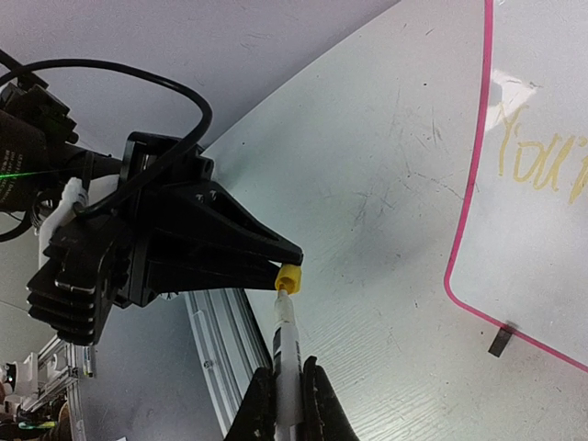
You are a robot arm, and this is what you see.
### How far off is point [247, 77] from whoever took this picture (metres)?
0.614 meters

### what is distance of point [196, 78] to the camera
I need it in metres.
0.576 meters

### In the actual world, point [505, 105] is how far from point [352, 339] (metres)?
0.278 meters

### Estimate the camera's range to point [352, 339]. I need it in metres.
0.333 meters

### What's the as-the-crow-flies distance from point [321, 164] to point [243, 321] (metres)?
0.252 meters

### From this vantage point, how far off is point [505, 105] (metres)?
0.164 meters

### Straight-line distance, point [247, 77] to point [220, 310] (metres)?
0.464 meters

